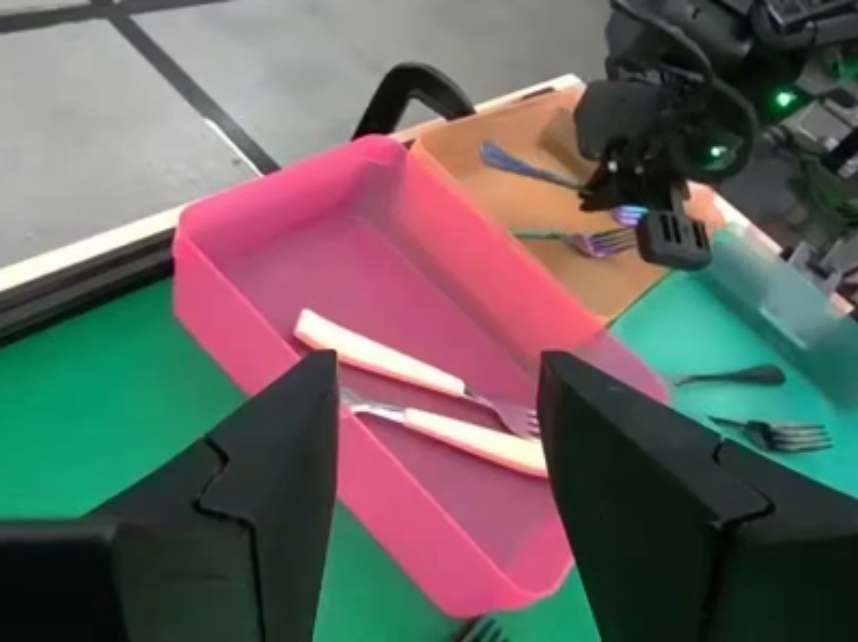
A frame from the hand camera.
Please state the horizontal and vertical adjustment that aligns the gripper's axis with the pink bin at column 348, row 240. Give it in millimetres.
31 millimetres to the left, 98 millimetres down.
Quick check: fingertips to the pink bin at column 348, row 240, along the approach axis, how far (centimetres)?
Approx. 36.9 centimetres.
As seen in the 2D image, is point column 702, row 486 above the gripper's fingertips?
No.
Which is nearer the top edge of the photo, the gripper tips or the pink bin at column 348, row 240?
The pink bin at column 348, row 240.
